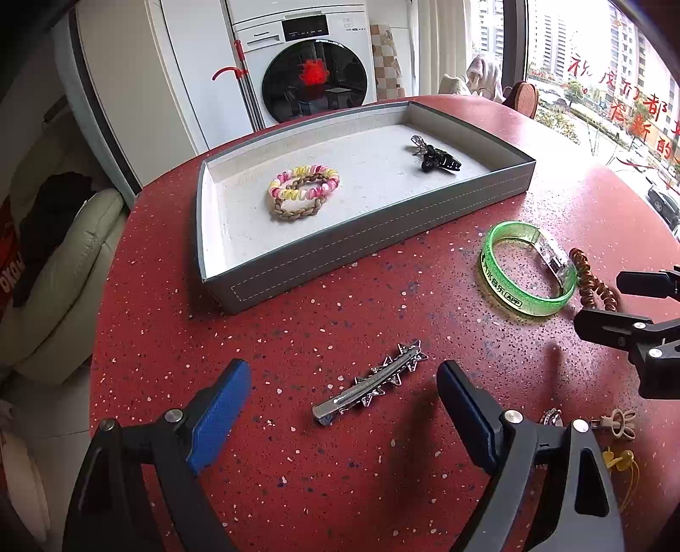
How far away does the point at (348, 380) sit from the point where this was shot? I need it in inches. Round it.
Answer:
Looks like 5 inches.
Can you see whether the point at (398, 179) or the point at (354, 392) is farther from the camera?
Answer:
My answer is the point at (398, 179).
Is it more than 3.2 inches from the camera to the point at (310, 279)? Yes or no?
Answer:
yes
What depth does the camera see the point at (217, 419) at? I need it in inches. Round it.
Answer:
It's about 3 inches away.
